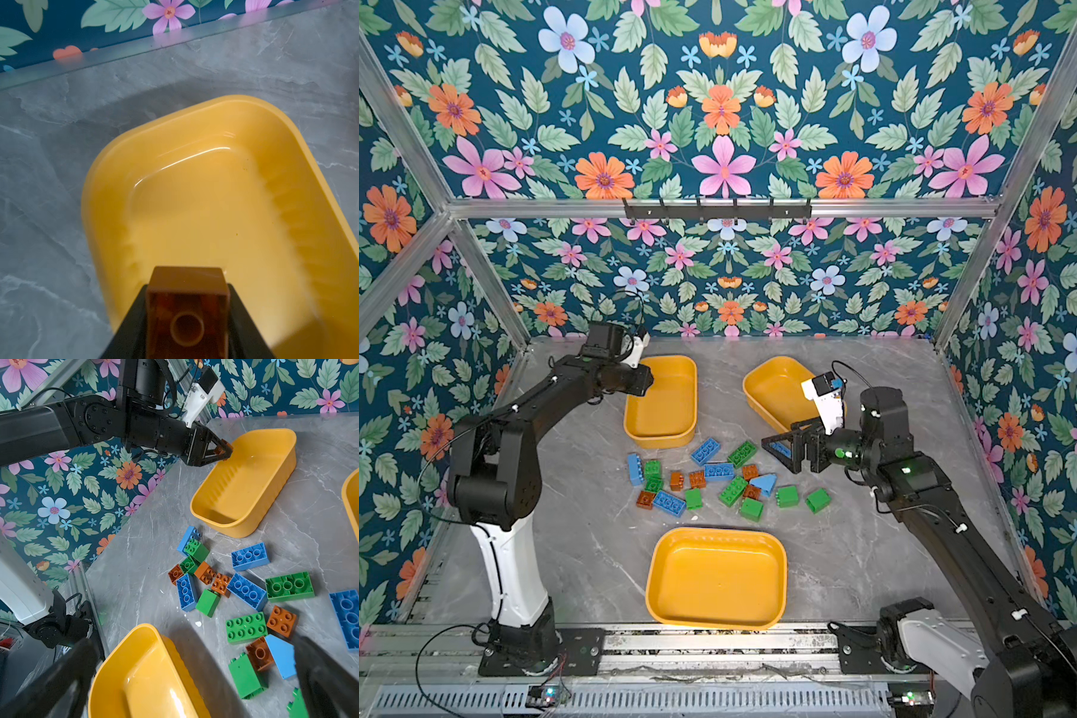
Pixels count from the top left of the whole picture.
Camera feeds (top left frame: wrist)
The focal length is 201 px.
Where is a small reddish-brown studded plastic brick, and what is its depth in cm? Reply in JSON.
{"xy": [188, 313], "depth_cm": 6.8}
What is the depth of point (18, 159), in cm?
20.2
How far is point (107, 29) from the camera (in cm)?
23.4
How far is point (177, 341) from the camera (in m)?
0.068
